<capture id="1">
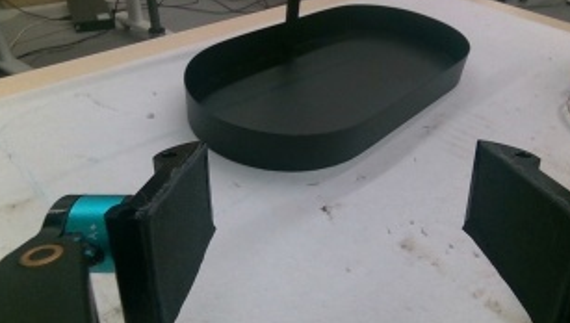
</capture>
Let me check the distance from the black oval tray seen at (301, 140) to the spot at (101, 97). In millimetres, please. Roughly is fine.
179 mm

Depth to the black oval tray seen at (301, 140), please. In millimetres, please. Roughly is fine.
249 mm

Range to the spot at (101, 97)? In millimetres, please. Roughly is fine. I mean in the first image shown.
326 mm

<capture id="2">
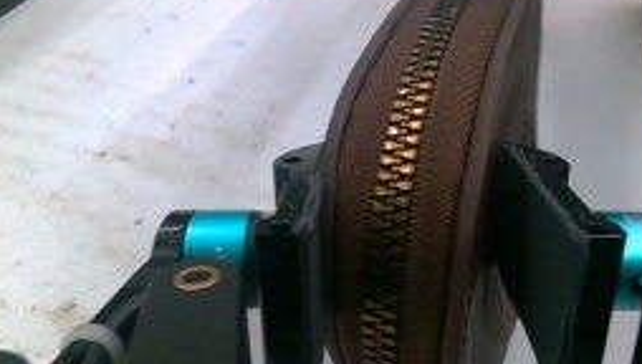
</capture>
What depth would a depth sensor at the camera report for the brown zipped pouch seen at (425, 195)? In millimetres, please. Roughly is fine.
81 mm

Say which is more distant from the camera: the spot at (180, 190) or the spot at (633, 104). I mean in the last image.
the spot at (633, 104)

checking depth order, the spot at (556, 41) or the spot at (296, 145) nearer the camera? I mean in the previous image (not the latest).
the spot at (296, 145)

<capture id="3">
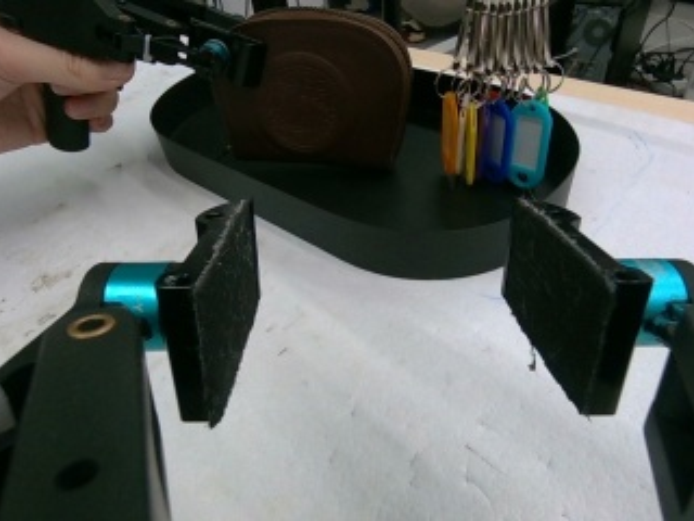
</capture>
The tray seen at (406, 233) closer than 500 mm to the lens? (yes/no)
yes

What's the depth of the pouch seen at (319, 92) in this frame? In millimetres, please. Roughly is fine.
255 mm

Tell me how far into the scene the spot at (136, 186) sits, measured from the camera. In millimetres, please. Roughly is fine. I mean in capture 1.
248 mm

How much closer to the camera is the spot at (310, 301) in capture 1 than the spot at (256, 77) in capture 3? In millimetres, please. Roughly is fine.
60 mm

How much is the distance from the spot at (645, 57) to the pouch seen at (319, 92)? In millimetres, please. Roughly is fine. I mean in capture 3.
1886 mm

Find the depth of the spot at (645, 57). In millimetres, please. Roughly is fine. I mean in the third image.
1670 mm

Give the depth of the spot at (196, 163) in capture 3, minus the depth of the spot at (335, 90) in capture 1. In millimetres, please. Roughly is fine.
-62 mm

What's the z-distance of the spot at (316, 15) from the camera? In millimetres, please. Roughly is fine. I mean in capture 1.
412 mm

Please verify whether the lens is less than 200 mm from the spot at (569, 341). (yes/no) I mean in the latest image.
yes

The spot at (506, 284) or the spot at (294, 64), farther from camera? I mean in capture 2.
the spot at (294, 64)

